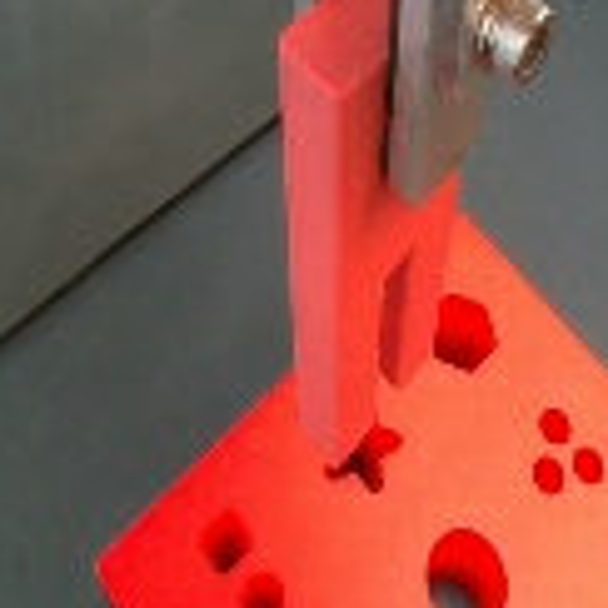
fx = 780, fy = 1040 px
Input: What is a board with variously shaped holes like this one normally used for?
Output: It is normally used for fitting pieces into the holes that match their shapes.
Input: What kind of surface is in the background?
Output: A plain, dark grey surface.
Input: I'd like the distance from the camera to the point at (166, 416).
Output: ~419 millimetres
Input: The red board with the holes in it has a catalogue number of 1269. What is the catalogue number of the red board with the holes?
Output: The red board's catalogue number is 1269.
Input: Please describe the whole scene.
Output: A red, pronged piece is held upright beside a grey metal part with a shiny round fitting. Below it is a red board with holes of several shapes, including round ones and a diamond-shaped one. The background is plain and grey.
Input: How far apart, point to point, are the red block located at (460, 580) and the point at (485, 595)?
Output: ~15 millimetres
